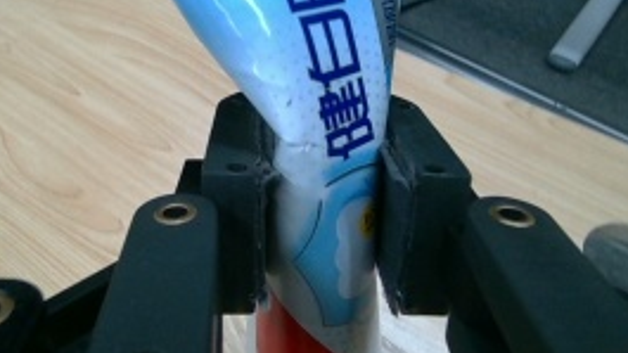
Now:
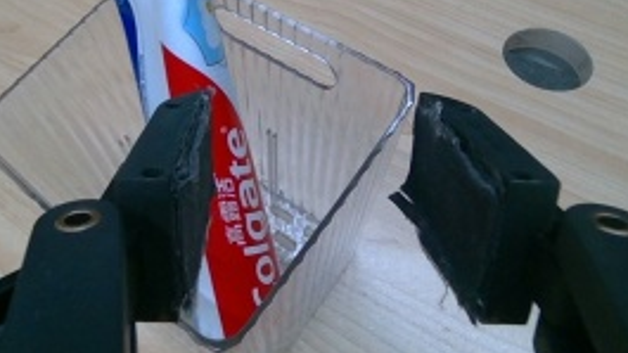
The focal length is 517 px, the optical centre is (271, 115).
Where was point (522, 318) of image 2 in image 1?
on the gripper
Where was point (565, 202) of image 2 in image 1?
out of view
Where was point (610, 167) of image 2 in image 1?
out of view
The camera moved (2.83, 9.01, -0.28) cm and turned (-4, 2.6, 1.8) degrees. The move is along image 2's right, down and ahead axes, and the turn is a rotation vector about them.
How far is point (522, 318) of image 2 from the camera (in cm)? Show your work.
Match in image 1: it moves with the camera, so can't triangulate
Depth by eye: about 7.6 cm
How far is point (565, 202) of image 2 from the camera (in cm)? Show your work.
Match in image 1: out of view, so can't triangulate
Depth by eye: about 24.9 cm
